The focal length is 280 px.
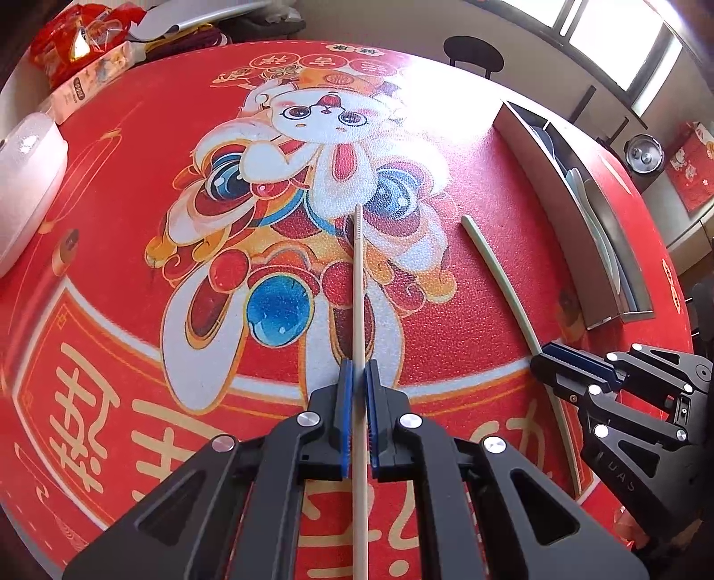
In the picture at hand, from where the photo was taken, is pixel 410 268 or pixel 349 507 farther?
pixel 410 268

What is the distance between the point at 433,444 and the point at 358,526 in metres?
0.08

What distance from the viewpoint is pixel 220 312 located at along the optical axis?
0.13 meters

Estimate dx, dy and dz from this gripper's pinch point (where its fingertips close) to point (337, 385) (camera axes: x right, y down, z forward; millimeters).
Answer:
(-6, 0, -26)

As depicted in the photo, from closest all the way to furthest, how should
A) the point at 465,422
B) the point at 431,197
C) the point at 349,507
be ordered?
1. the point at 349,507
2. the point at 465,422
3. the point at 431,197

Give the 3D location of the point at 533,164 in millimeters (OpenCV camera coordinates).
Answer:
(180, -133, 209)

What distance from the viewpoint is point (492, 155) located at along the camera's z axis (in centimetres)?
23.0

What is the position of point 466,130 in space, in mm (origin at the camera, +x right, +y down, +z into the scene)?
(122, -181, 242)

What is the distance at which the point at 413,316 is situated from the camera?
0.482 feet

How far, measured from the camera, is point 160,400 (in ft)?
0.36

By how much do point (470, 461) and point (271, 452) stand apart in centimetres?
5.9

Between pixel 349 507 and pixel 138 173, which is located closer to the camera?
pixel 349 507

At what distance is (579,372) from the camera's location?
109 millimetres

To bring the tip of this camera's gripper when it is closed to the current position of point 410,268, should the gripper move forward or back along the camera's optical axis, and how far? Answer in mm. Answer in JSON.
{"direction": "forward", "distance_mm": 28}

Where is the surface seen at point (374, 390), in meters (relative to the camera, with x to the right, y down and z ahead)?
(0.007, 0.035, 0.098)

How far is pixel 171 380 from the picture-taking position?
114mm

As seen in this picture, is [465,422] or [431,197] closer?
[465,422]

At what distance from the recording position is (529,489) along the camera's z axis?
0.05 meters

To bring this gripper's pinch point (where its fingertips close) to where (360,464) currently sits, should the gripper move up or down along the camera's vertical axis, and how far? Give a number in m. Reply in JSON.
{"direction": "down", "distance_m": 0.044}

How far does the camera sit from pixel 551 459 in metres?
0.12

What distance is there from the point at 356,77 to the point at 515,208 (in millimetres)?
249

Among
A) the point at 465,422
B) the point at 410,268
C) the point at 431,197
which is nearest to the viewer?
the point at 465,422

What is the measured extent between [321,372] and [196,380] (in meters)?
0.07

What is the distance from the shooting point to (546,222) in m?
0.20

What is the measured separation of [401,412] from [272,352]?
0.233 ft

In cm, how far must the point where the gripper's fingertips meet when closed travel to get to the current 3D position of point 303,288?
5.0

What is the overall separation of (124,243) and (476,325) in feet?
0.79
